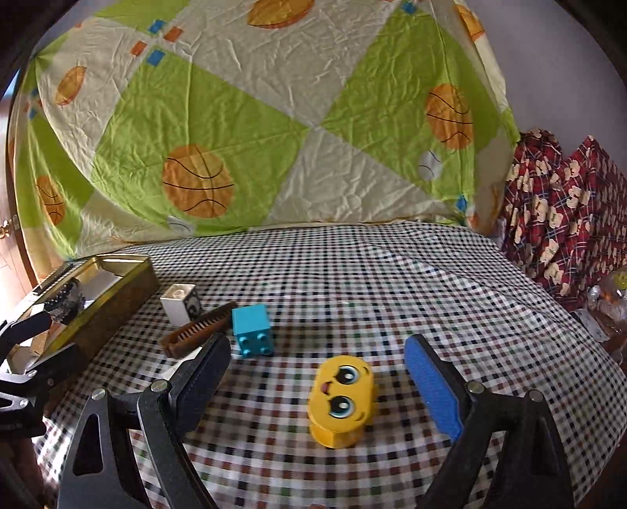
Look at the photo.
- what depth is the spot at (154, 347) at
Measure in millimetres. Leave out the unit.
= 206
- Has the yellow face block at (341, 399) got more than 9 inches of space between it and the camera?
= nope
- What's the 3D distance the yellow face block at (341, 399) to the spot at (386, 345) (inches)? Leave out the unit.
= 3.7
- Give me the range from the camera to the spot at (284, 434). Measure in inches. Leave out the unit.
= 5.4
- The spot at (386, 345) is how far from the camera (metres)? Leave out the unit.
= 0.213
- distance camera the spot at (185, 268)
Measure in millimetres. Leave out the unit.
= 370
